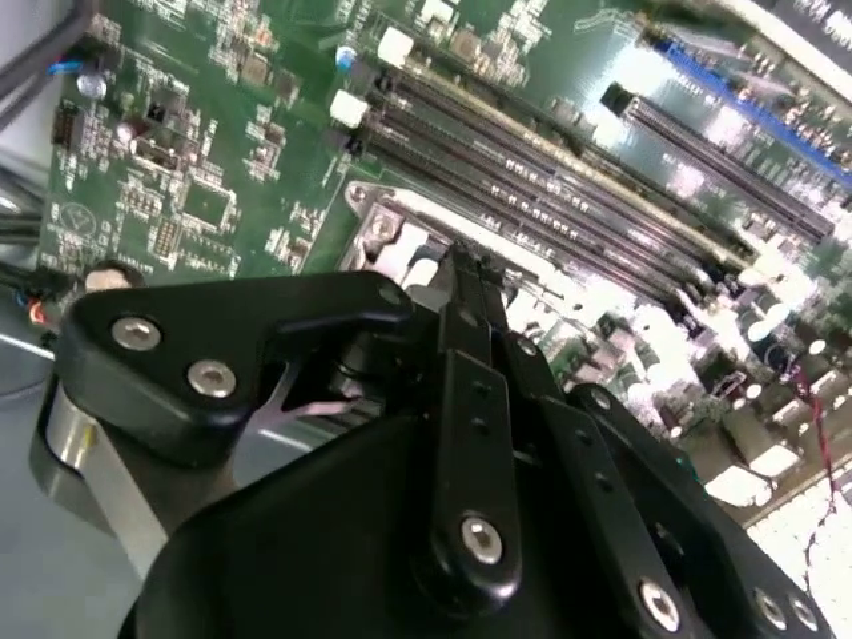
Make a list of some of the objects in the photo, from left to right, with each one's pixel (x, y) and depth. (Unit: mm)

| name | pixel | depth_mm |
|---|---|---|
| black cable | [28, 220] | 202 |
| black cable | [32, 61] | 132 |
| red wire | [36, 314] | 187 |
| green computer motherboard | [205, 153] | 174 |
| red wire | [802, 389] | 202 |

